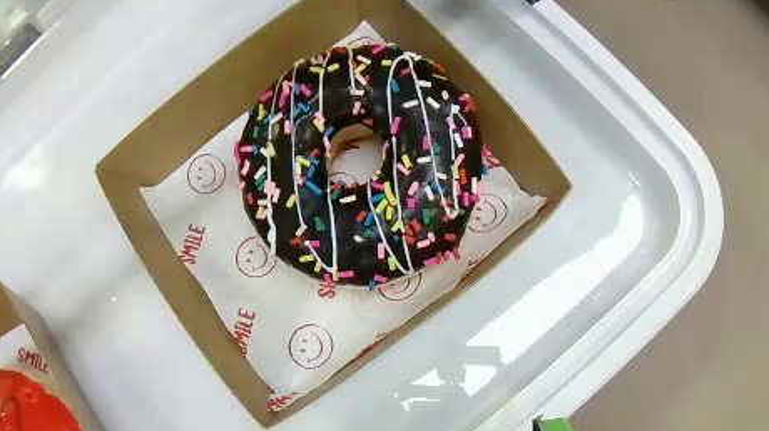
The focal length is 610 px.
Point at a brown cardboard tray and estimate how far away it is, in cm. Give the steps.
Pixel: (315, 24)
Endpoints: (169, 304), (478, 72)
Size in pixels = √((478 - 169)² + (304 - 72)²) = 386 px
Physical size ≈ 14.9 cm
Distance = focal length × physical size / size in pixels = 610 × 14.9 / 386 = 23.5 cm
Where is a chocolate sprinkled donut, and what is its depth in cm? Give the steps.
Pixel: (373, 233)
Endpoints: (244, 207), (475, 123)
Size in pixels = √((475 - 244)² + (207 - 123)²) = 246 px
Physical size ≈ 9.0 cm
Distance = focal length × physical size / size in pixels = 610 × 9.0 / 246 = 22.3 cm
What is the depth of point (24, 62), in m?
0.277
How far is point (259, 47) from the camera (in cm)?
23.9
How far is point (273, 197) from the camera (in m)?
0.217
